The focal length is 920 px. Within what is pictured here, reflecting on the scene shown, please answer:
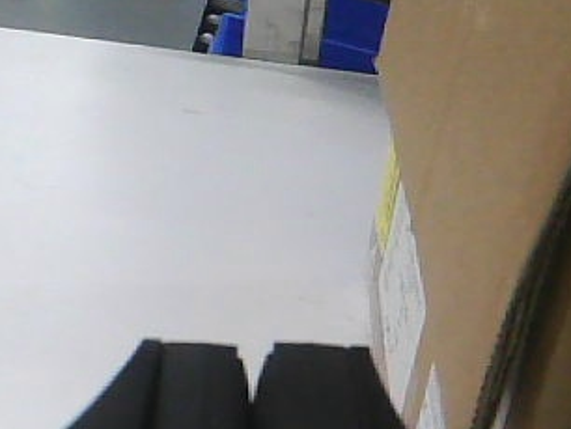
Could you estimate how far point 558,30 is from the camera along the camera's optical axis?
0.532 feet

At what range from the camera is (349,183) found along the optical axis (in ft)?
1.834

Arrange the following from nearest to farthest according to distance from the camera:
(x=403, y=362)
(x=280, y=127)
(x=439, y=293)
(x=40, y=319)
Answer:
(x=439, y=293)
(x=403, y=362)
(x=40, y=319)
(x=280, y=127)

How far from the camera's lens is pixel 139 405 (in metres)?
0.095

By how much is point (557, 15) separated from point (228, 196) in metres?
0.368

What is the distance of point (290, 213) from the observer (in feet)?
1.694

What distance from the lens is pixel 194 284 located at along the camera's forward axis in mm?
438

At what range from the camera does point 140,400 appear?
96 mm

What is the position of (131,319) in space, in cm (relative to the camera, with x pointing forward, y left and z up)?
(40.6, 6.8, -4.7)

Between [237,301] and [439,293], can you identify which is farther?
[237,301]

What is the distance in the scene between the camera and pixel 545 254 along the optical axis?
0.523 feet

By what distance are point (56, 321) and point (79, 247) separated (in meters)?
0.064

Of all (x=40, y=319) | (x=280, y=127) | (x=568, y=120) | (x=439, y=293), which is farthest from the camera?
(x=280, y=127)

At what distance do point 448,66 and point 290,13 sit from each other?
19.09 inches

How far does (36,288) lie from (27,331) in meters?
0.034

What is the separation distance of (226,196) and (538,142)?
0.366m

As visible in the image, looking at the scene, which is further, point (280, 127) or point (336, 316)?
point (280, 127)

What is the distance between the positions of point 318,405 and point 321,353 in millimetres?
13

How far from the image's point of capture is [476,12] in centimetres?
22.9

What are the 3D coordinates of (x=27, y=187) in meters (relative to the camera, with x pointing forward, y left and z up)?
(0.501, 0.142, 0.015)

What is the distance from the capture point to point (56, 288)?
1.379 feet

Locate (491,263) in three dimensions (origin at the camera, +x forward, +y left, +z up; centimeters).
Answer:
(18.3, -4.0, -1.0)

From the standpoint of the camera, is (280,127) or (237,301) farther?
(280,127)
